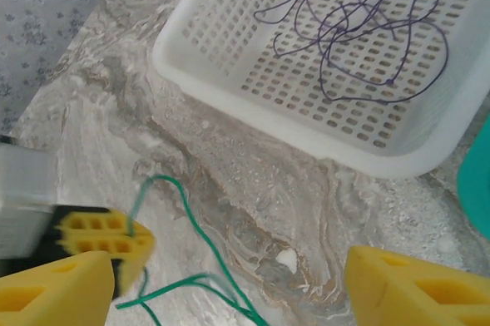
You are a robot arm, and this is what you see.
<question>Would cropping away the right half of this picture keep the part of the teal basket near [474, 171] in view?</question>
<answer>No.</answer>
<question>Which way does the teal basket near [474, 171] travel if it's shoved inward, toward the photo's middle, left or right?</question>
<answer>Left.</answer>
